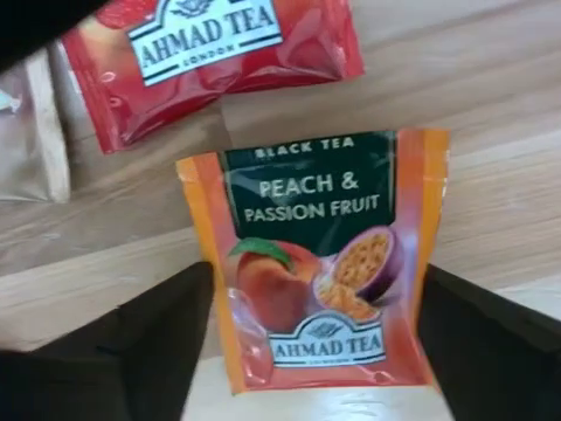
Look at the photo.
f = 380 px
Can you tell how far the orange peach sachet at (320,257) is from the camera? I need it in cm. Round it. Around 10 cm
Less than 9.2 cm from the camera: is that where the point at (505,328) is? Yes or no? Yes
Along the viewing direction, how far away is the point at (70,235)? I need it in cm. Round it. Around 10 cm
